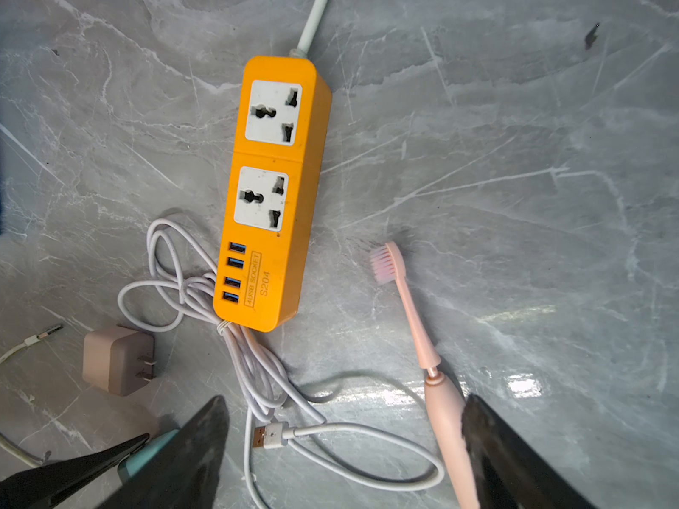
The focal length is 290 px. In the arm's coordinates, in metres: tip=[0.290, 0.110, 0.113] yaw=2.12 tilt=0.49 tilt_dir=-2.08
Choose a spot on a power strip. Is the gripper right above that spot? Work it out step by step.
Power strip: at (282, 126)
Spot straight below the gripper: (386, 321)
Error right in the image ≈ -0.060 m
Error up in the image ≈ 0.118 m
Image right, in the arm's axes = (cos(yaw), sin(yaw)) = (cos(2.12), sin(2.12)) = (-0.522, 0.853)
Image up, in the arm's axes = (-sin(yaw), cos(yaw)) = (-0.853, -0.522)
Move = error right * image right + error up * image up = -0.060 * (-0.522, 0.853) + 0.118 * (-0.853, -0.522) = (-0.069, -0.113) m
Goal = tip + move = (0.290, 0.110) + (-0.069, -0.113) = (0.221, -0.003) m
Distance to move = sqrt((-0.069)^2 + (-0.113)^2) = 0.132 m
Lined up (within 0.02 m)? 0.132 >= 0.02, so no
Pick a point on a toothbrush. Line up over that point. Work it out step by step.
Toothbrush: at (443, 398)
Spot straight below the gripper: (386, 321)
Error right in the image ≈ 0.037 m
Error up in the image ≈ -0.035 m
Image right, in the arm's axes = (cos(yaw), sin(yaw)) = (cos(2.12), sin(2.12)) = (-0.522, 0.853)
Image up, in the arm's axes = (-sin(yaw), cos(yaw)) = (-0.853, -0.522)
Move = error right * image right + error up * image up = 0.037 * (-0.522, 0.853) + (-0.035) * (-0.853, -0.522) = (0.011, 0.050) m
Goal = tip + move = (0.290, 0.110) + (0.011, 0.050) = (0.301, 0.160) m
Distance to move = sqrt(0.011^2 + 0.050^2) = 0.051 m
Already lined up (within 0.02 m)? 0.051 >= 0.02, so no
